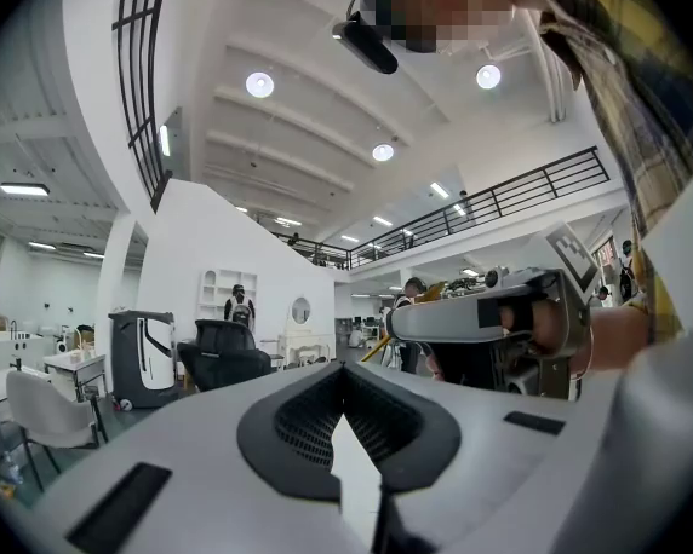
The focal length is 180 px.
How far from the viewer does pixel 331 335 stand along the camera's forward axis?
3965mm

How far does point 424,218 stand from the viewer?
4.850 m

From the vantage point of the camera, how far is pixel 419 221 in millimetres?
5278

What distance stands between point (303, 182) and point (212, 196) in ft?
12.378

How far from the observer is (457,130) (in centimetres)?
365.3

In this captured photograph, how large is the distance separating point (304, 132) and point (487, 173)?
4915mm

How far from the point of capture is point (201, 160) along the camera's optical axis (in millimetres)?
4046

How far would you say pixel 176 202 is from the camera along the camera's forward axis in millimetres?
2448

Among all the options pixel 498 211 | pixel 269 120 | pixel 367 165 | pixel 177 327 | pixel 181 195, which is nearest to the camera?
pixel 177 327

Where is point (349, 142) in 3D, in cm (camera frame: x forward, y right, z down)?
(474.0, 11.5, -407.1)

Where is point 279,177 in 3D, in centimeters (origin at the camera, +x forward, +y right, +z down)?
(566.0, -233.4, -350.4)

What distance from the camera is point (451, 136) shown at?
3805 millimetres

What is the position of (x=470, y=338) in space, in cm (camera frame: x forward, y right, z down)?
(10.8, 8.5, 4.2)

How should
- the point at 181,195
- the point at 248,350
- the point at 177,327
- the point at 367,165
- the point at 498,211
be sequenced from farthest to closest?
the point at 367,165 → the point at 498,211 → the point at 181,195 → the point at 177,327 → the point at 248,350

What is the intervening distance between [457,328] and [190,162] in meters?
6.082

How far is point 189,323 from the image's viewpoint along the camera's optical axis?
227.3 cm

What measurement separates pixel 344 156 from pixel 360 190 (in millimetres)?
1381

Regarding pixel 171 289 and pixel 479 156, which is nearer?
pixel 171 289

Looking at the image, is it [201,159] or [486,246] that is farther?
[201,159]

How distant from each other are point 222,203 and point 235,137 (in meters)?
2.985

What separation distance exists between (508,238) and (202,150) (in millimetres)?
8000

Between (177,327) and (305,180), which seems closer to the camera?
(177,327)

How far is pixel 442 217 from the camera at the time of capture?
168.52 inches
